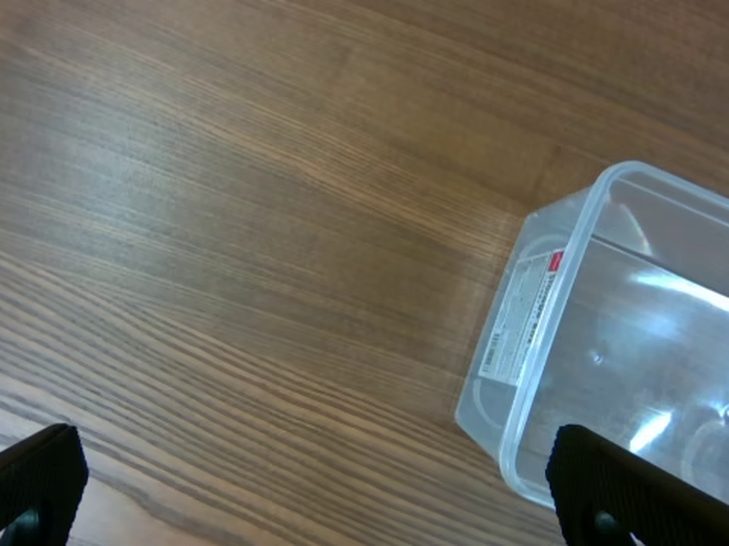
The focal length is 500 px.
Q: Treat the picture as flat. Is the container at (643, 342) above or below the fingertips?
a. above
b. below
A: a
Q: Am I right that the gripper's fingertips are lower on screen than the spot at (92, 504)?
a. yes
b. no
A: b
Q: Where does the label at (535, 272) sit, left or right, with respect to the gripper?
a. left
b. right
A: b
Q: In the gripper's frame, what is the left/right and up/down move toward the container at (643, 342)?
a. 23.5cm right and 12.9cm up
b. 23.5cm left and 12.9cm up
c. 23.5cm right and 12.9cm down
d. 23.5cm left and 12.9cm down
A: c
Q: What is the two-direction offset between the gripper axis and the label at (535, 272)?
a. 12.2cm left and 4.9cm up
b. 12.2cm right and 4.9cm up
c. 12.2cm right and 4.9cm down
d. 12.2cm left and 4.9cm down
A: c
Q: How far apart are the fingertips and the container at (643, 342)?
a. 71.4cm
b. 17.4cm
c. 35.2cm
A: c
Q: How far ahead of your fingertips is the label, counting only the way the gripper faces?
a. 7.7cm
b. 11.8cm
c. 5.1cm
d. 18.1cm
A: d
